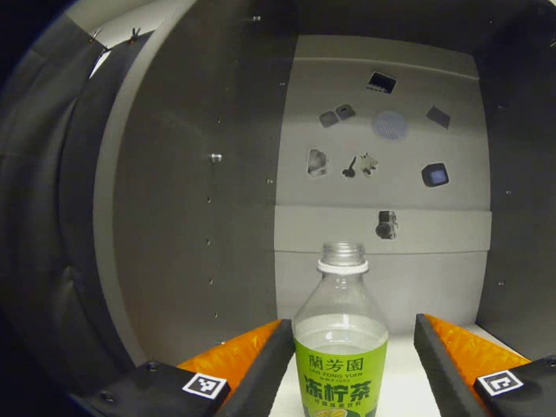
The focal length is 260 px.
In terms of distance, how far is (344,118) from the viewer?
376 mm

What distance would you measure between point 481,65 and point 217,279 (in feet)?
1.911

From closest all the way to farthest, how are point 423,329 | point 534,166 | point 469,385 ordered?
point 469,385 → point 423,329 → point 534,166

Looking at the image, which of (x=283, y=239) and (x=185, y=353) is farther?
(x=283, y=239)

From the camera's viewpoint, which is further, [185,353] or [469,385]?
[185,353]

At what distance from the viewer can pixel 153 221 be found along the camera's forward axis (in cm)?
12.8

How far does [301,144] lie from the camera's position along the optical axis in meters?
0.388

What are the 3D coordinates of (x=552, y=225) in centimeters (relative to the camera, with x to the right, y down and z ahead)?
(31.5, 2.6, 16.6)

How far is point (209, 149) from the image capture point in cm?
18.3

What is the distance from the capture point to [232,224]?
9.23 inches

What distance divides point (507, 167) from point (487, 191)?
2.64 inches

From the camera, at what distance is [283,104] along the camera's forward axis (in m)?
0.384

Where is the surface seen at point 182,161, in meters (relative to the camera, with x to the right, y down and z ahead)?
(-0.062, -0.032, 0.151)

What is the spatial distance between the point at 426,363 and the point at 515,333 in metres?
0.292

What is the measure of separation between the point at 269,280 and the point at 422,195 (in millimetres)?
275

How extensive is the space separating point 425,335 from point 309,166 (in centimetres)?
31.8

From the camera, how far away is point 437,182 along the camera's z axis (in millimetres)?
339

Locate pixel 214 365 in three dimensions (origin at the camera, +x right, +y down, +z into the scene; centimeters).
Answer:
(-3.8, 8.4, 9.9)

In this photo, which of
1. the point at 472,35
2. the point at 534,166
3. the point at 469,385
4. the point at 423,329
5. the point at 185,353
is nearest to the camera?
the point at 469,385

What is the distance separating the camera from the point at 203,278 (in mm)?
179

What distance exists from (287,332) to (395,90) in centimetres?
42.9

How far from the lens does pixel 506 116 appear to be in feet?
0.829

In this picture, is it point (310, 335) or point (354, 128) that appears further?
point (354, 128)
